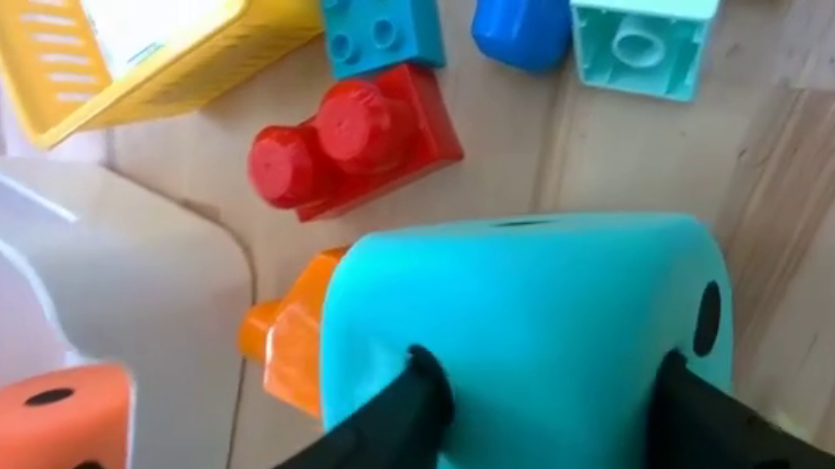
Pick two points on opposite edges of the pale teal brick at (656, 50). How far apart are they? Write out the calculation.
Physical span ≈ 3.1 cm
Opposite edges: (575, 50), (702, 50)
Apparent span = 702 − 575 = 127 px
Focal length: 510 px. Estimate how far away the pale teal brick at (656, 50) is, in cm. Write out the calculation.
Depth = focal length × physical span ÷ apparent span = 510 × 3.1 ÷ 127 = 12.4 cm
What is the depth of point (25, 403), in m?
0.22
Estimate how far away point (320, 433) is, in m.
0.23
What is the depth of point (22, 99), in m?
0.17
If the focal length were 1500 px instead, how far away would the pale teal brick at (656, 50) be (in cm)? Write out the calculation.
Depth = focal length × physical span ÷ apparent span = 1500 × 3.1 ÷ 127 = 36.6 cm
